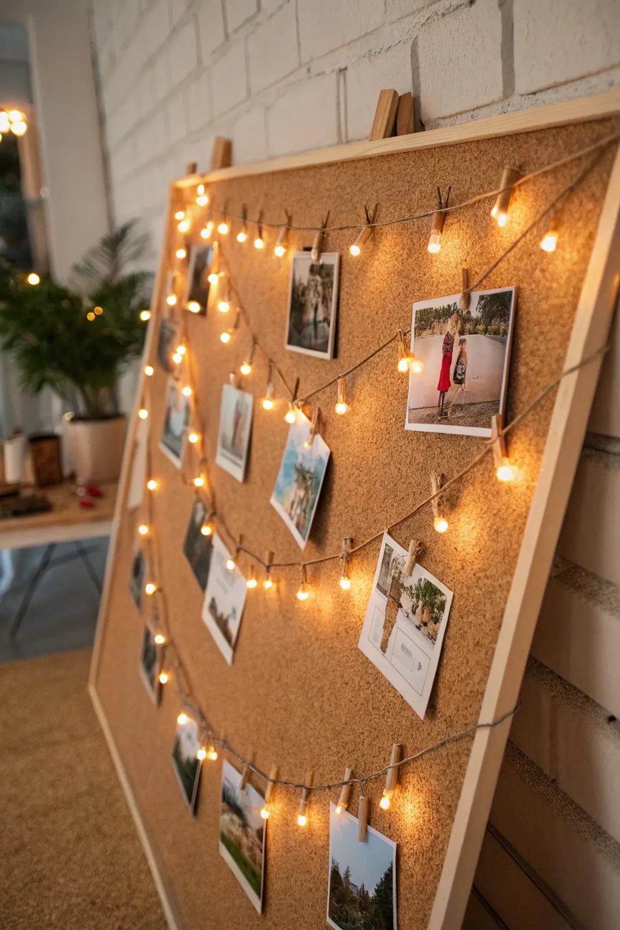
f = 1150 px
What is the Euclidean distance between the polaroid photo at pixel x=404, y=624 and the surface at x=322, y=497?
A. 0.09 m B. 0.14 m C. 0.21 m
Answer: C.
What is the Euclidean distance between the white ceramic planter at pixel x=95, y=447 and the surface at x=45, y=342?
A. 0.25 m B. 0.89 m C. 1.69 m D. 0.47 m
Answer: A.
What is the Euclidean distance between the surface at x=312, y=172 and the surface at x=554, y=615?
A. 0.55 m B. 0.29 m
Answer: A.
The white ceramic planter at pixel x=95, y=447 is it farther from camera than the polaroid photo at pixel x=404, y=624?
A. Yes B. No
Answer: A.
